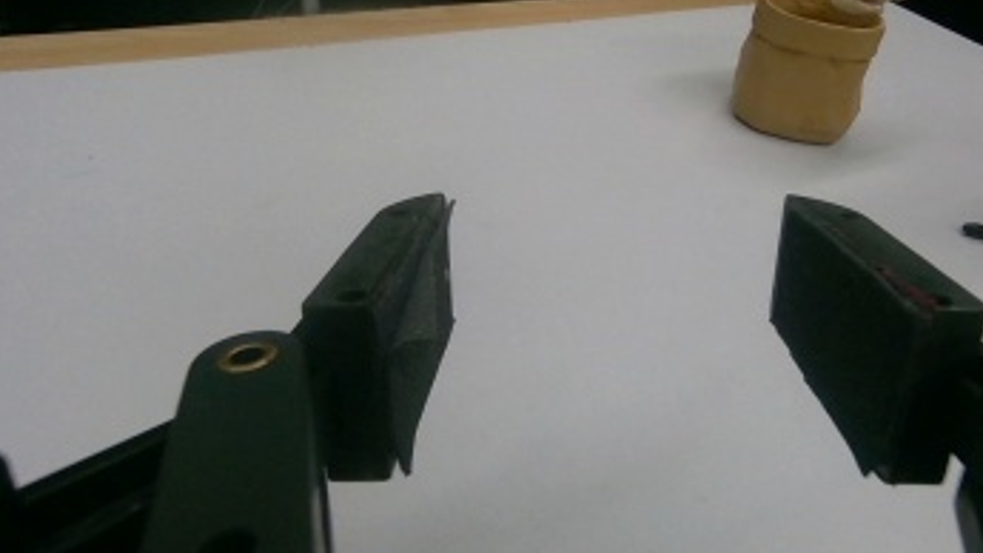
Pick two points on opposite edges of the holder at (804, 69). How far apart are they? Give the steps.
True size: about 7.2 cm
Opposite edges: (754, 18), (867, 66)
Size in the image = sqrt((867 - 754)^2 + (66 - 18)^2) = 123 px
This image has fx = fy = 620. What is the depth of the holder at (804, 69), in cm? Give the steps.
Depth = focal length * true size / size in the image = 620 * 7.2 / 123 = 36.3 cm
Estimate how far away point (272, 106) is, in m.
0.350
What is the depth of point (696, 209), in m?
0.327
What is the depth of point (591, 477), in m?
0.203
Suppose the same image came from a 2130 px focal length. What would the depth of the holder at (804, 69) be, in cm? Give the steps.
Depth = focal length * true size / size in the image = 2130 * 7.2 / 123 = 124.7 cm
